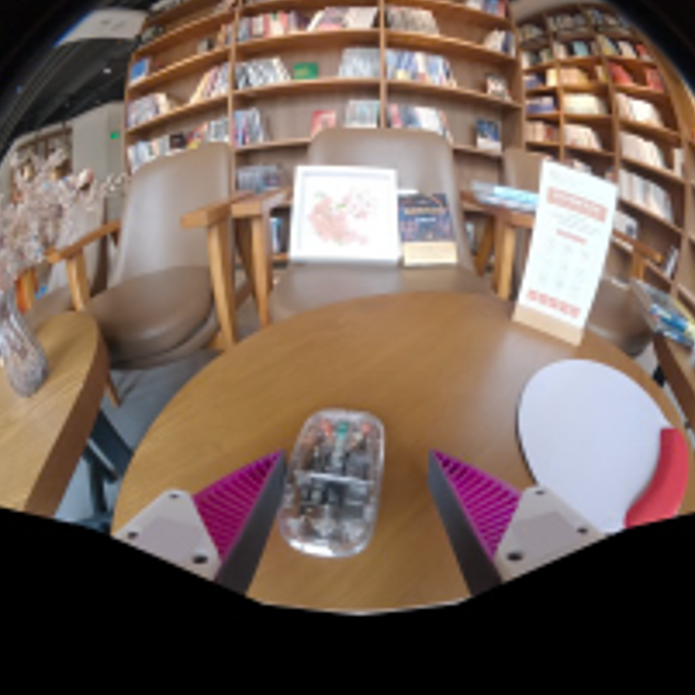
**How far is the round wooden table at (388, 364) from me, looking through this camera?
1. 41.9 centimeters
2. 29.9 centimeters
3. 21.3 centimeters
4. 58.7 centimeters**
2.

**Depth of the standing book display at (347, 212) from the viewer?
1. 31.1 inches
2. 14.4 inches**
1.

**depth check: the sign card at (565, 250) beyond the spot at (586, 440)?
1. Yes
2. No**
1.

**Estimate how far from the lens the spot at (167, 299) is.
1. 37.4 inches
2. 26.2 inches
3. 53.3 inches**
2.

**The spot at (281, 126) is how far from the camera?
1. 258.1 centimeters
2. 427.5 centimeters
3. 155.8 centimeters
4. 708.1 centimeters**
3.

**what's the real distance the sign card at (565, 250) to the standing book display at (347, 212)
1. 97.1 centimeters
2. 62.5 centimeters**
2.

